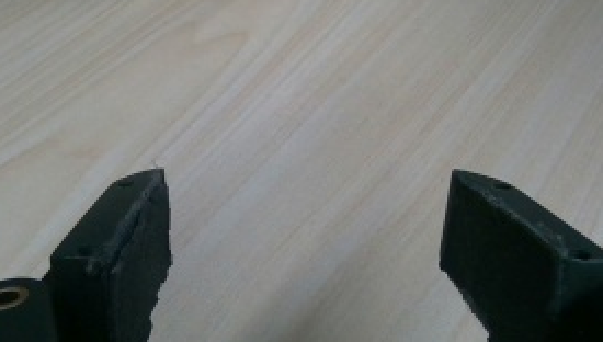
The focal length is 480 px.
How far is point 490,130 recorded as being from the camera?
187 millimetres

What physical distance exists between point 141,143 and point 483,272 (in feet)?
0.420

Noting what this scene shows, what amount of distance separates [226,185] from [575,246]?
11.6 cm

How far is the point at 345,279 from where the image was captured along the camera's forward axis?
6.08 inches

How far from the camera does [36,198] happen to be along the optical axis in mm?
160

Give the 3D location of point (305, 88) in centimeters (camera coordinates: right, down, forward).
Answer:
(0.1, -3.3, 19.1)

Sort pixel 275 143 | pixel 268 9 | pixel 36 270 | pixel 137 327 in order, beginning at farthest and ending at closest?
pixel 268 9
pixel 275 143
pixel 36 270
pixel 137 327

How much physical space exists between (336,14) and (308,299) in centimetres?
12.7

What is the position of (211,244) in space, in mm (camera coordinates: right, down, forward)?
(-30, 24, 157)

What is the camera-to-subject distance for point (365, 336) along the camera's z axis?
146 millimetres

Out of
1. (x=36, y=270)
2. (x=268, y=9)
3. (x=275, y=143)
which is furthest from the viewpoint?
(x=268, y=9)

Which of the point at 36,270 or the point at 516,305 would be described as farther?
the point at 36,270

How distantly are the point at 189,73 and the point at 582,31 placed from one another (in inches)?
6.73

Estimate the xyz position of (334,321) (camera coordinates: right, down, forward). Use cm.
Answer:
(1.0, 4.6, 14.8)

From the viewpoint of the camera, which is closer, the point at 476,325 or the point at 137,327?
the point at 137,327

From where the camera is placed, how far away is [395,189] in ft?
0.564

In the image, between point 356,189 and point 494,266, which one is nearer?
point 494,266

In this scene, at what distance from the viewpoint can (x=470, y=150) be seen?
0.182 m

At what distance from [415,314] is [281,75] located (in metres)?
0.103

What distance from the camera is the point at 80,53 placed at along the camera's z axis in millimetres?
192

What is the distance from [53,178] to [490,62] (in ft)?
0.584

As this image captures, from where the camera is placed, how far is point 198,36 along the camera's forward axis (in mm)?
201

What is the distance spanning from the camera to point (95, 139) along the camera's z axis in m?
0.173
